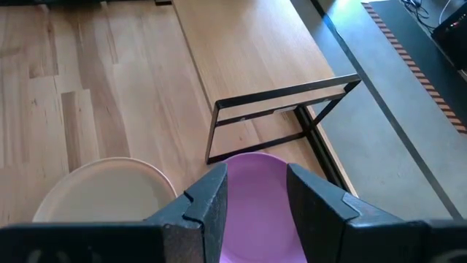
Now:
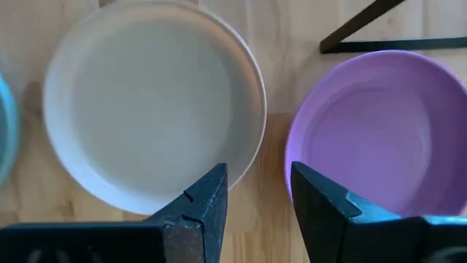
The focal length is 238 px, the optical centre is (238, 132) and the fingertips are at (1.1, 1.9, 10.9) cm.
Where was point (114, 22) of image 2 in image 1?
[79, 178]
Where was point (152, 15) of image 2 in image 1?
[103, 169]
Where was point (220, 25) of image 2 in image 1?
[144, 164]
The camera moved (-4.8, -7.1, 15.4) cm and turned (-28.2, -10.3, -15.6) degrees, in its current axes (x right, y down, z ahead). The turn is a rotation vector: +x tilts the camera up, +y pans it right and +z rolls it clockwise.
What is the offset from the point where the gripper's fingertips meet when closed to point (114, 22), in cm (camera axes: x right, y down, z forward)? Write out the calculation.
Same point in image 1: (79, 178)
Lens distortion: small
With the camera's turn undone = (79, 178) rotated by (28.2, 10.3, 15.6) degrees = (136, 22)
Shift in x = 136 − 114 = 22 px
Pixels from centre = 136 − 238 = -102 px
Depth = (focal length × move right − pixels from centre × move ahead) / shift = (238 × (-4.8) − (-102) × 15.4) / 22 = (-1142.4 − (-1570.8)) / 22 = 428.4 / 22 = 19.5 cm
Right of the camera = (x − centre x) × depth / focal length = (114 − 238) × 19.5 / 238 = -10.2 cm
Down from the camera = (y − centre y) × depth / focal length = (22 − 132) × 19.5 / 238 = -9.0 cm
From the fingertips = (right, down, depth) − fingertips = (-10.2, -9.0, 19.5) − (1.1, 1.9, 10.9) = (-11.3, -10.9, 8.6) cm
Between the fingers? no
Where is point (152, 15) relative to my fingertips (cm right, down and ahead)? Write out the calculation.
Same point in image 1: (103, 169)
Lens distortion: small
With the camera's turn undone = (103, 169) rotated by (28.2, 10.3, 15.6) degrees = (158, 18)
Shift in x = 158 − 152 = 6 px, too small to triangulate
Depth by eye ≈ 20.7 cm
Right of the camera = (x − centre x) × depth / focal length = (152 − 238) × 20.7 / 238 = -7.5 cm
Down from the camera = (y − centre y) × depth / focal length = (15 − 132) × 20.7 / 238 = -10.2 cm
From the fingertips = (right, down, depth) − fingertips = (-7.5, -10.2, 20.7) − (1.1, 1.9, 10.9) = (-8.6, -12.1, 9.8) cm
Between the fingers? no
